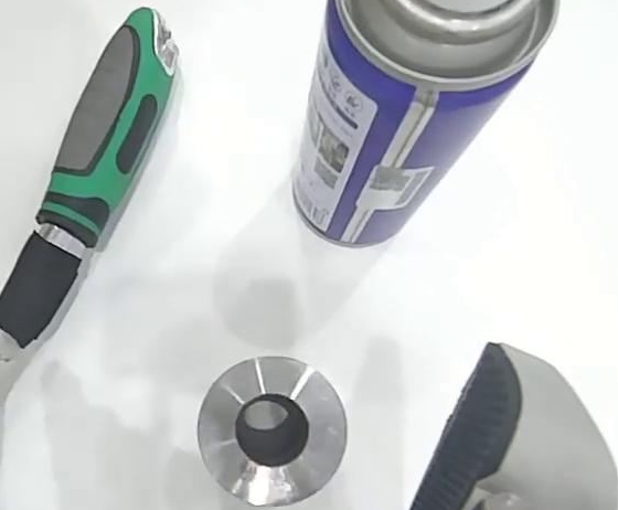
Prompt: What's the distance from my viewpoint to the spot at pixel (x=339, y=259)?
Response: About 195 millimetres from the camera.

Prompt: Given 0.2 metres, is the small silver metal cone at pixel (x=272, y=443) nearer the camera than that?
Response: Yep

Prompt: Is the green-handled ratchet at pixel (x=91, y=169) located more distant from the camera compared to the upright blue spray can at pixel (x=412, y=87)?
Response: Yep

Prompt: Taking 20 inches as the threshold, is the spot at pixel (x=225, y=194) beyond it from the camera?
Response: Nope

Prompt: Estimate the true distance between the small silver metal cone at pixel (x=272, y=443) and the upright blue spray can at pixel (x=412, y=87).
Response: My estimate is 85 millimetres.

